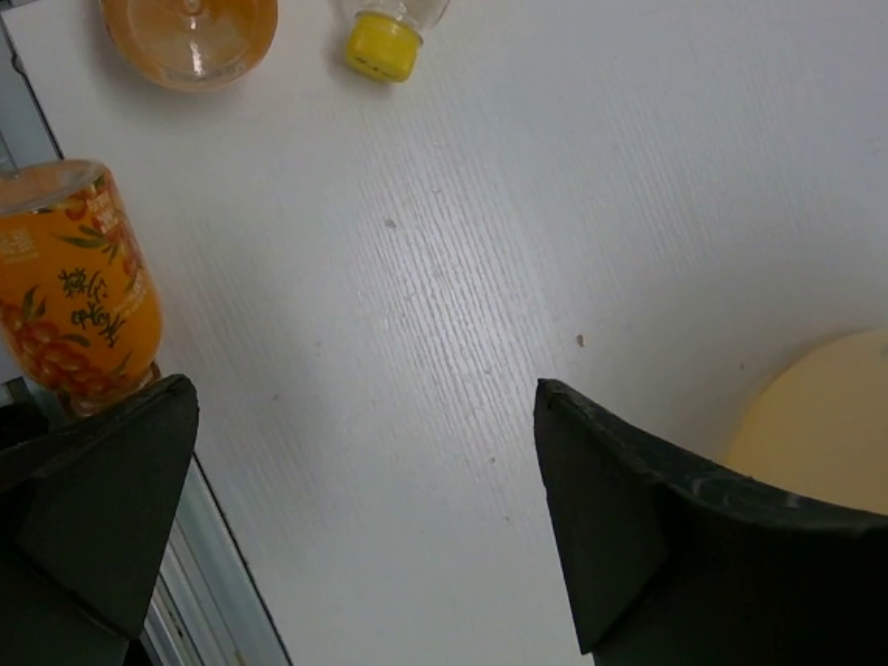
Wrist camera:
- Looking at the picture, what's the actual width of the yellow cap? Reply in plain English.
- The breadth of the yellow cap is about 31 millimetres.
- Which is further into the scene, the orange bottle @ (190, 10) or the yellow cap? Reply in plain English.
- Comparing the orange bottle @ (190, 10) with the yellow cap, the object at greater depth is the yellow cap.
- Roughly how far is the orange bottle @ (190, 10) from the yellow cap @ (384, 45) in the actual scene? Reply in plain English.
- The orange bottle @ (190, 10) and the yellow cap @ (384, 45) sit about 86 millimetres from each other.
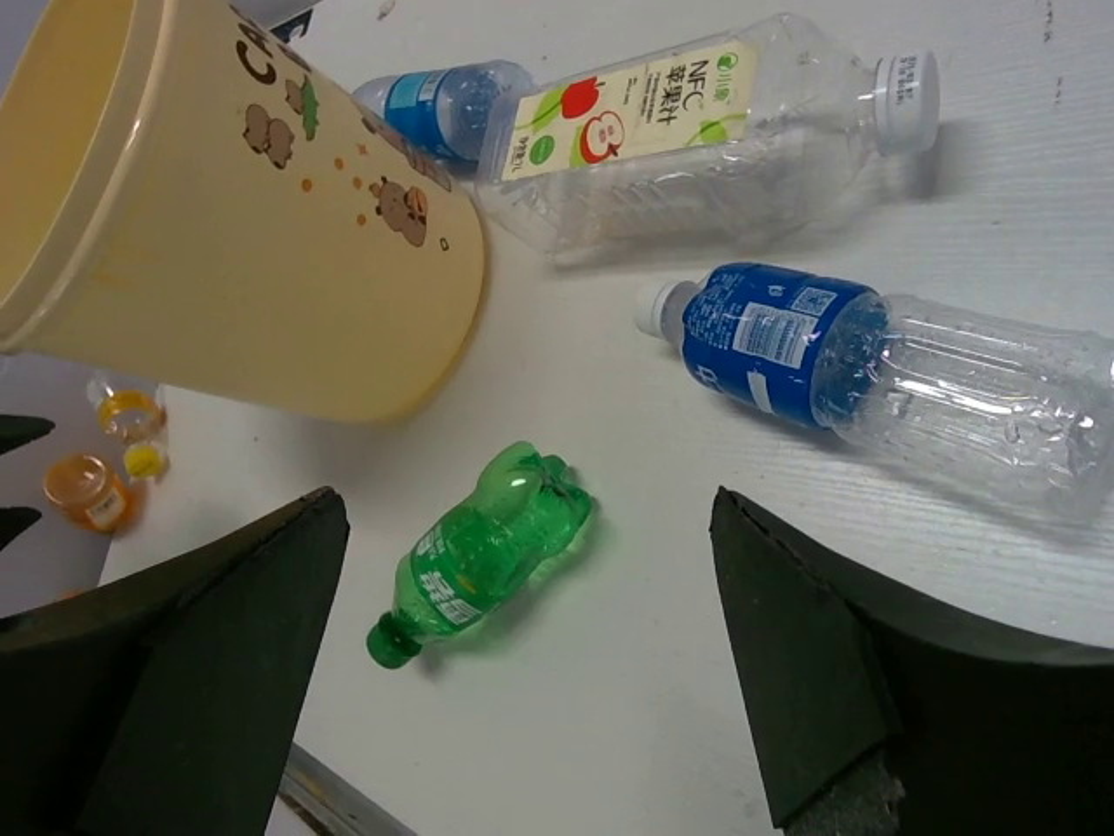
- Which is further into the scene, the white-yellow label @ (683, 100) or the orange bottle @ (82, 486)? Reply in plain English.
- Comparing the white-yellow label @ (683, 100) with the orange bottle @ (82, 486), the object at greater depth is the orange bottle.
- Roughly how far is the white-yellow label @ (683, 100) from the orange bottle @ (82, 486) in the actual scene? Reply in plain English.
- The white-yellow label @ (683, 100) and the orange bottle @ (82, 486) sit about 710 millimetres from each other.
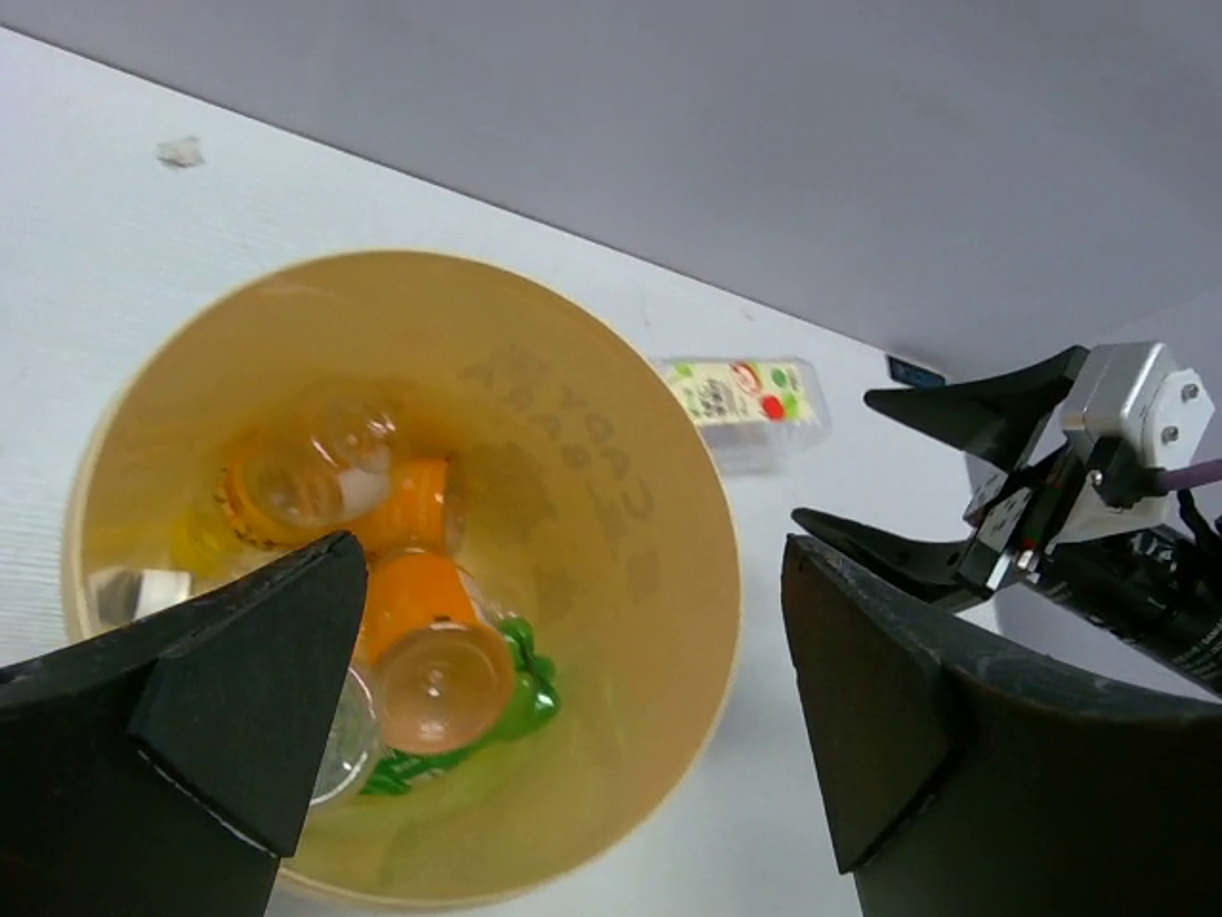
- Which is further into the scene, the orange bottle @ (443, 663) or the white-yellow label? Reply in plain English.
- Comparing the orange bottle @ (443, 663) with the white-yellow label, the object at greater depth is the white-yellow label.
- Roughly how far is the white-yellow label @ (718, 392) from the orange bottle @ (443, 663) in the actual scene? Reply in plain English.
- The white-yellow label @ (718, 392) and the orange bottle @ (443, 663) sit about 343 millimetres from each other.
